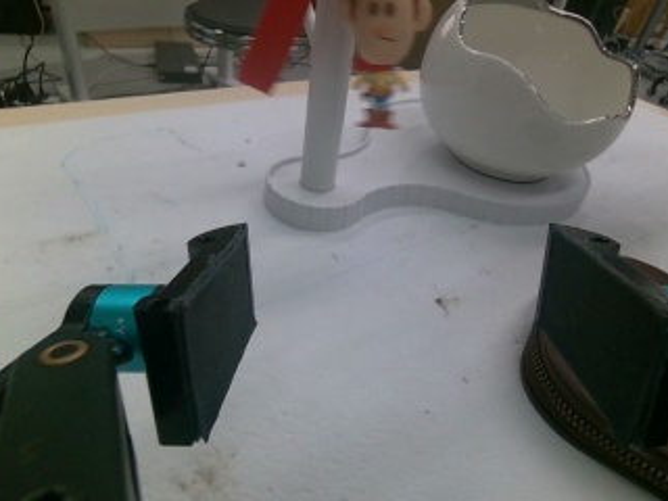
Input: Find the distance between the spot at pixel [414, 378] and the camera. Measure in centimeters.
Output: 18.1
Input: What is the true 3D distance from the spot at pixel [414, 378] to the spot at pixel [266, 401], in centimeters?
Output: 5.9
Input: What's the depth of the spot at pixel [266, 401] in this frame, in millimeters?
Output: 166
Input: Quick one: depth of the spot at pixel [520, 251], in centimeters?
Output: 26.0
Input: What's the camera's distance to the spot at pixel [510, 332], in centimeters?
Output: 20.8
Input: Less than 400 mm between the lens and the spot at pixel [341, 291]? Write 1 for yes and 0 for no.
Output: 1
